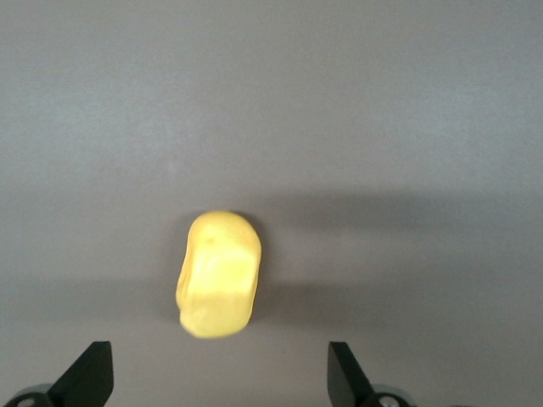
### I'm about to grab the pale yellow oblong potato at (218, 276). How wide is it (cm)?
5.5 cm

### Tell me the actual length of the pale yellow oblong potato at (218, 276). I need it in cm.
9.3 cm

